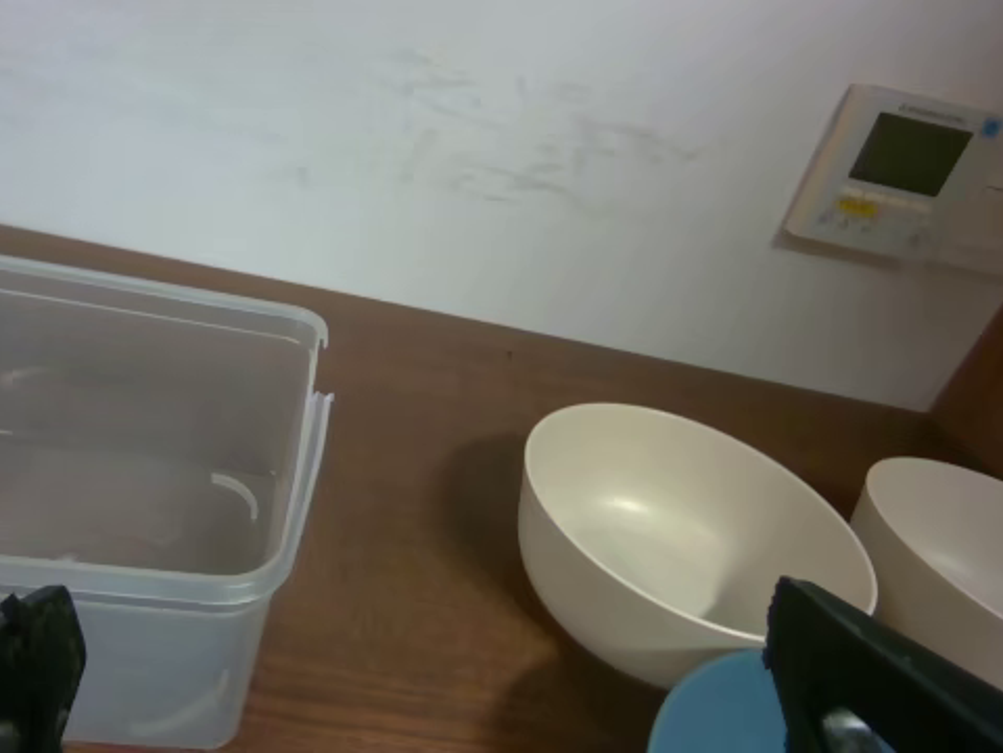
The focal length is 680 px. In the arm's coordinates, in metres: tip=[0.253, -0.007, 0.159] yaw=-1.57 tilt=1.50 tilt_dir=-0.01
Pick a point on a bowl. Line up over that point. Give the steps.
Bowl: pixel (671, 521)
Going straight down, the gripper lands: below the image
Error right in the image ≈ 0.192 m
Error up in the image ≈ 0.247 m
Image right, in the arm's axes = (cos(yaw), sin(yaw)) = (cos(-1.57), sin(-1.57)) = (0.001, -1.000)
Image up, in the arm's axes = (-sin(yaw), cos(yaw)) = (1.000, 0.001)
Move = error right × image right + error up × image up = 0.192 × (0.001, -1.000) + 0.247 × (1.000, 0.001) = (0.247, -0.192) m
Target = tip + move = (0.253, -0.007) + (0.247, -0.192) = (0.500, -0.199) m
Length of the move = √(0.247² + (-0.192)²) = 0.313 m
Lined up before the move (within 0.02 m)? 0.313 ≥ 0.02, so no
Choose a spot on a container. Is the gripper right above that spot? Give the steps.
Container: pixel (34, 425)
Going straight down, the gripper lands: below the image
Error right in the image ≈ -0.172 m
Error up in the image ≈ 0.233 m
Image right, in the arm's axes = (cos(yaw), sin(yaw)) = (cos(-1.57), sin(-1.57)) = (0.001, -1.000)
Image up, in the arm's axes = (-sin(yaw), cos(yaw)) = (1.000, 0.001)
Move = error right × image right + error up × image up = -0.172 × (0.001, -1.000) + 0.233 × (1.000, 0.001) = (0.233, 0.172) m
Target = tip + move = (0.253, -0.007) + (0.233, 0.172) = (0.486, 0.165) m
Length of the move = √(0.233² + 0.172²) = 0.290 m
Lined up (within 0.02 m)? 0.290 ≥ 0.02, so no
